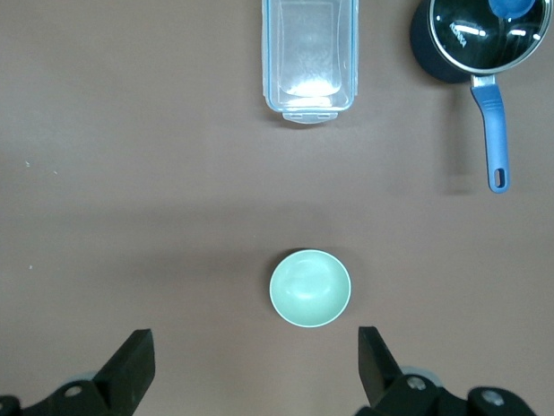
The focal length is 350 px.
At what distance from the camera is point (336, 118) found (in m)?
0.583

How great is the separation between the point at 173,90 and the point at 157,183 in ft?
0.522

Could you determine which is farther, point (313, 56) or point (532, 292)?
point (532, 292)

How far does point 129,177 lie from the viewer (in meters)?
0.596

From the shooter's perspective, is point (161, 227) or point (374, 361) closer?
point (374, 361)

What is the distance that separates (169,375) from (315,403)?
0.280 metres

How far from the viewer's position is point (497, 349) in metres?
0.635

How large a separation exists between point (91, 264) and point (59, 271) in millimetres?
61

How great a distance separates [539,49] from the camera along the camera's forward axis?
56.6 cm

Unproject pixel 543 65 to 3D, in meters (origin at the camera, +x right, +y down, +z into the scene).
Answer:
(0.444, -0.237, 0.569)

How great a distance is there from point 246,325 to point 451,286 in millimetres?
376

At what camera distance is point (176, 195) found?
1.970 feet

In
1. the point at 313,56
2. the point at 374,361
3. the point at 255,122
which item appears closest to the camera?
the point at 374,361

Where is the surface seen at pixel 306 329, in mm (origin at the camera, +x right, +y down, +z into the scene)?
(53, 222, 633)

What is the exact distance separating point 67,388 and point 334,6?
1.796ft

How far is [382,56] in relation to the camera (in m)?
0.570

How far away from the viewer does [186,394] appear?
64.9cm

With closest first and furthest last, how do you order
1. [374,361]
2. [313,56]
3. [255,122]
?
[374,361]
[313,56]
[255,122]

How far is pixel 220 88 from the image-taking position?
1.892 feet

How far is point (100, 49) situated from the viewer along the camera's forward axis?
1.866 feet

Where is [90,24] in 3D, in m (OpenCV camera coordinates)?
(-0.306, -0.300, 0.564)

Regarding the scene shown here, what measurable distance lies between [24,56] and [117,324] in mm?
484

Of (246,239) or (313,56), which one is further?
(246,239)
